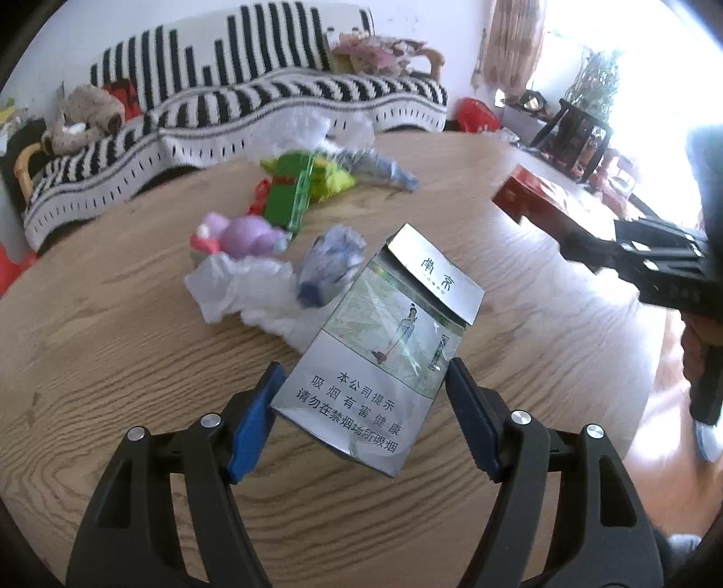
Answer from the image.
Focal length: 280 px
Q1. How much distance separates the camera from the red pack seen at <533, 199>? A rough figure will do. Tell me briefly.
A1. That's 6 inches.

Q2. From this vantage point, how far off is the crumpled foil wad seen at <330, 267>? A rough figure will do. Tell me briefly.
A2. Looks like 6 inches.

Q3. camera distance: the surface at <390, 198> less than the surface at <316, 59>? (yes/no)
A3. yes

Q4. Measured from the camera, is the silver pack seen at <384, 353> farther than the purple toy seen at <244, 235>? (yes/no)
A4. no

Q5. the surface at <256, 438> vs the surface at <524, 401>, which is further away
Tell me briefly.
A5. Farther: the surface at <524, 401>

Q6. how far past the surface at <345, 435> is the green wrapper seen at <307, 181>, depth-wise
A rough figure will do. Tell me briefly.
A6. My estimate is 5 inches.

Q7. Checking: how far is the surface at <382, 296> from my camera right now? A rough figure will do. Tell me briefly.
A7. Roughly 5 inches from the viewpoint.

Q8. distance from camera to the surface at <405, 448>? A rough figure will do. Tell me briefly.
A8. 4 inches, roughly.

